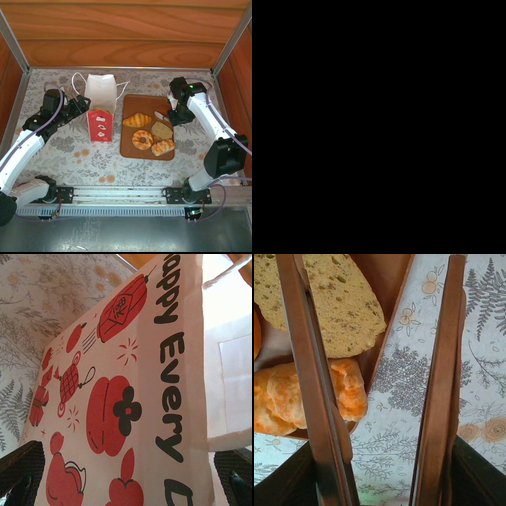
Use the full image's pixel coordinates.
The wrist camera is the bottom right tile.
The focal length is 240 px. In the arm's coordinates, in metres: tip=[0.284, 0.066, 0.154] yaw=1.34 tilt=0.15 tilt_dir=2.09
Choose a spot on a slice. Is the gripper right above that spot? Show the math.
Slice: at (335, 303)
Where the gripper would land: (366, 349)
Offset right in the image ≈ -0.023 m
Offset up in the image ≈ 0.040 m
Image right, in the arm's axes = (cos(yaw), sin(yaw)) = (cos(1.34), sin(1.34)) = (0.229, 0.973)
Image up, in the arm's axes = (-sin(yaw), cos(yaw)) = (-0.973, 0.229)
Move = offset right × image right + offset up × image up = -0.023 × (0.229, 0.973) + 0.040 × (-0.973, 0.229) = (-0.044, -0.013) m
Goal = tip + move = (0.284, 0.066) + (-0.044, -0.013) = (0.240, 0.053) m
Distance to move = √((-0.044)² + (-0.013)²) = 0.046 m
Lined up (within 0.02 m)? 0.046 ≥ 0.02, so no
